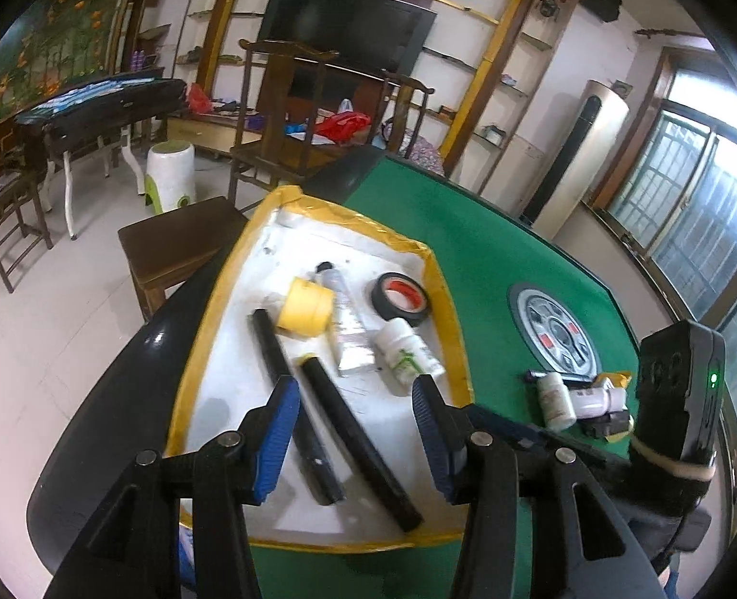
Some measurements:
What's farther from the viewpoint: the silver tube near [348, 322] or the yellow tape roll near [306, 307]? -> The silver tube
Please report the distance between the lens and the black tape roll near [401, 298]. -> 277mm
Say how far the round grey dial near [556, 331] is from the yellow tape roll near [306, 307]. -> 380mm
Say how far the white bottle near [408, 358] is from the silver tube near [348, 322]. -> 54mm
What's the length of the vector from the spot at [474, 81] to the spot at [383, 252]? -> 2041mm
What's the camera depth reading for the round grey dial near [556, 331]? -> 381mm
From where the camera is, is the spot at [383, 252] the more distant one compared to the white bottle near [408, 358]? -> Yes
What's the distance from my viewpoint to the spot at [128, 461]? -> 108mm
